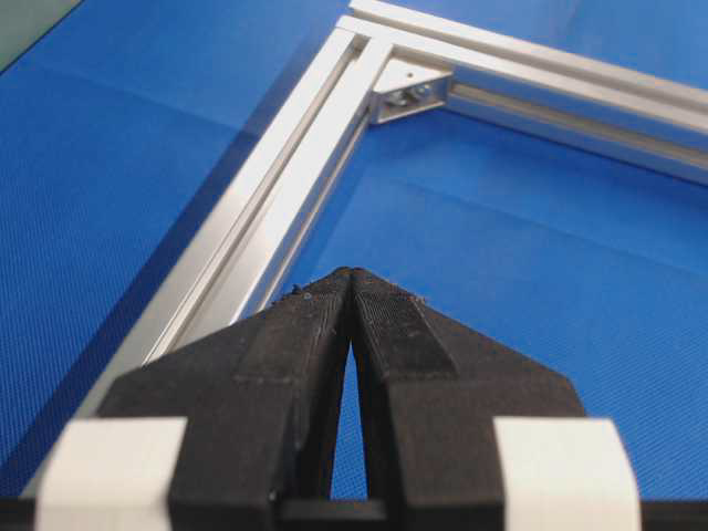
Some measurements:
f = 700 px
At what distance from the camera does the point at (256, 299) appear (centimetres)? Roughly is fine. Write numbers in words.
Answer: Twenty-three centimetres
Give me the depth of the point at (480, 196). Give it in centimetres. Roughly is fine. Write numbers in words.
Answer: Twenty-nine centimetres
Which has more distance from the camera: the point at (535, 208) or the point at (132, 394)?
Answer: The point at (535, 208)
